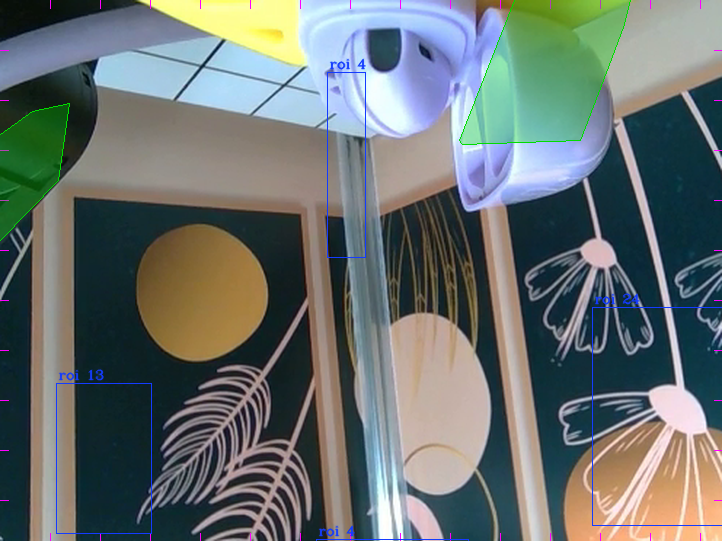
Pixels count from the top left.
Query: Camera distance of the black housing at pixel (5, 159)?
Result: Roughly 17.1 cm from the viewpoint.
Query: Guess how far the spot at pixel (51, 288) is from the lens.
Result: 66.8 cm, roughly.
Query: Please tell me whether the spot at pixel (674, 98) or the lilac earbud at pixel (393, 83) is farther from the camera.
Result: The spot at pixel (674, 98), it's more distant.
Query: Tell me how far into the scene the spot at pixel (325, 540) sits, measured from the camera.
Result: 80.6 cm, roughly.
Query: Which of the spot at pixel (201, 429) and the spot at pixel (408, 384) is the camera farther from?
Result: The spot at pixel (408, 384) is farther.
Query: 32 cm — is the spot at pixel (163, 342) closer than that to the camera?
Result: no
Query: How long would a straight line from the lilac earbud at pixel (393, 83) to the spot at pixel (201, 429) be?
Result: Approximately 73.9 cm.
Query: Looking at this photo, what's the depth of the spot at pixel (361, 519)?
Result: I'd say 84.2 cm.
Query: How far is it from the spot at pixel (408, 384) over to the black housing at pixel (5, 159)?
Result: The distance is about 73.2 cm.
